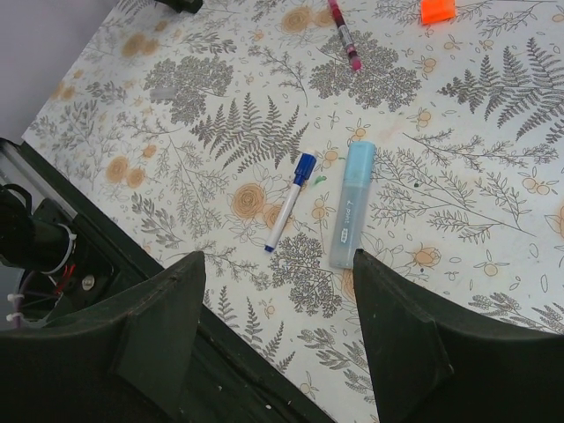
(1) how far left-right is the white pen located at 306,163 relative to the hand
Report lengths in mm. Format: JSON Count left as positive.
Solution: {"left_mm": -24}
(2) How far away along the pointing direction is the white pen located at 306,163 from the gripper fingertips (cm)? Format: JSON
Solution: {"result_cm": 17.9}
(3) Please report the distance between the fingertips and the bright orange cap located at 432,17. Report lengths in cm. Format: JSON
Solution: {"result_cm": 32.9}
